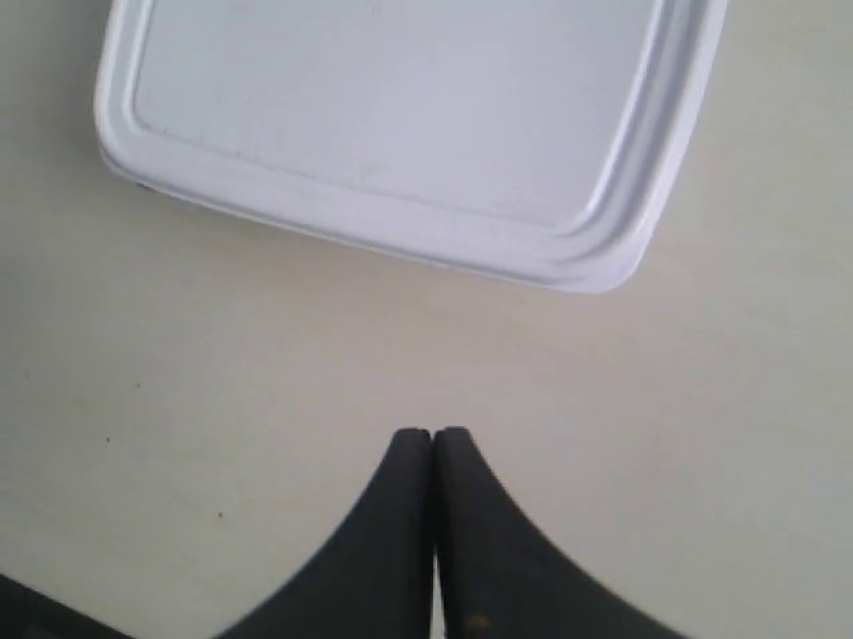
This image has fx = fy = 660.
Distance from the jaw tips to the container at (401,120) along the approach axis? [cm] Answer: About 11.2 cm
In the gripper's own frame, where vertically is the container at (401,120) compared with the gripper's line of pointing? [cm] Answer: Up by 5.3 cm
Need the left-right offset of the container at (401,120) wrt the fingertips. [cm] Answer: Left by 0.7 cm
